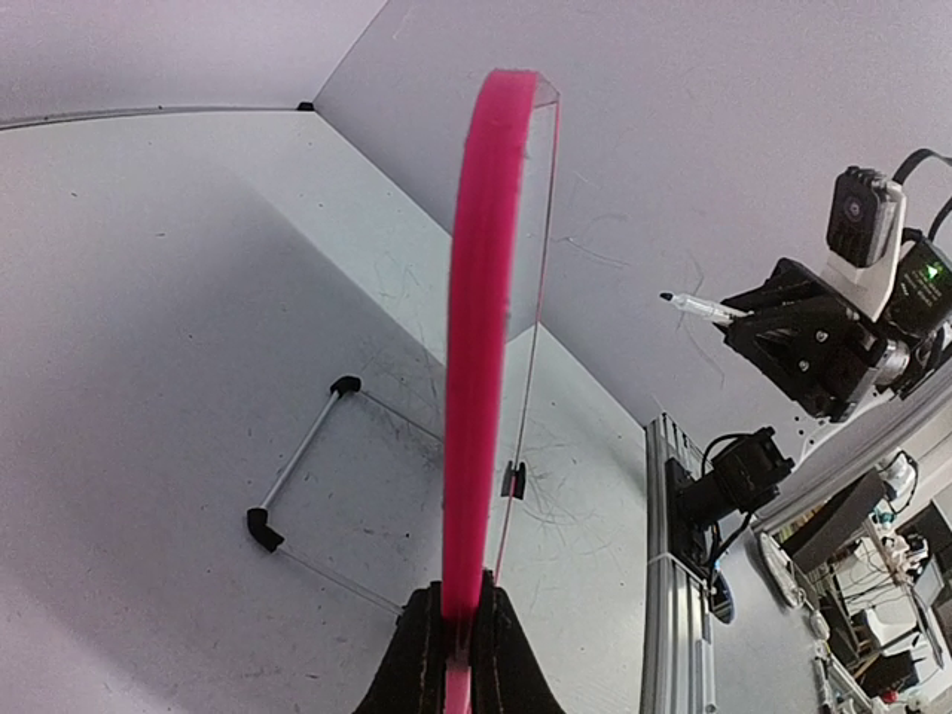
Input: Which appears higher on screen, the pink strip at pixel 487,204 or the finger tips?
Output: the pink strip at pixel 487,204
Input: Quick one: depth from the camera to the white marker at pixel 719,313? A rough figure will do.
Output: 24 cm
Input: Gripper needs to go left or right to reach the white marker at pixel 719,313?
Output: right
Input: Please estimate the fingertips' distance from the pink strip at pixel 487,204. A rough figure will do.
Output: 8 cm
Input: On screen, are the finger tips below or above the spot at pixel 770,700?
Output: above
